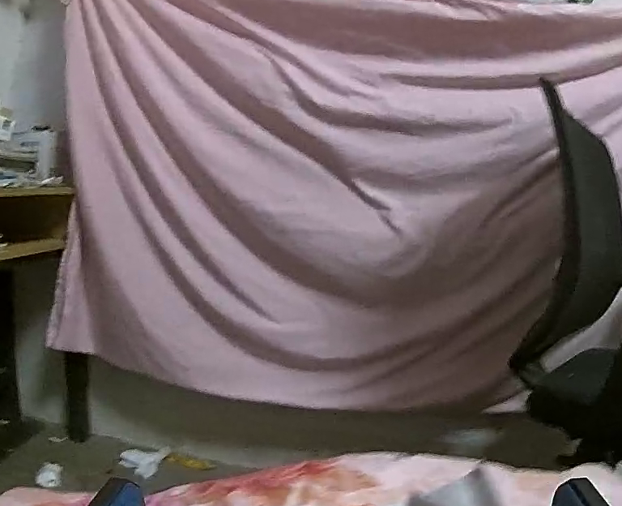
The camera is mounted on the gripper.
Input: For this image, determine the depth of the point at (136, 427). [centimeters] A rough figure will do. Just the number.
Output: 126
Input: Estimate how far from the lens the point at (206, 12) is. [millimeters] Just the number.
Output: 1076
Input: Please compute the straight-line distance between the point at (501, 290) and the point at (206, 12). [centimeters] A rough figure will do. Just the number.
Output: 94
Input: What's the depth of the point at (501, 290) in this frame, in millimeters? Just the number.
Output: 1032
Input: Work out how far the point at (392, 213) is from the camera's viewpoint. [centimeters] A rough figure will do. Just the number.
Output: 106
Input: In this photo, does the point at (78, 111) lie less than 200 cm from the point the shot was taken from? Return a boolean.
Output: True
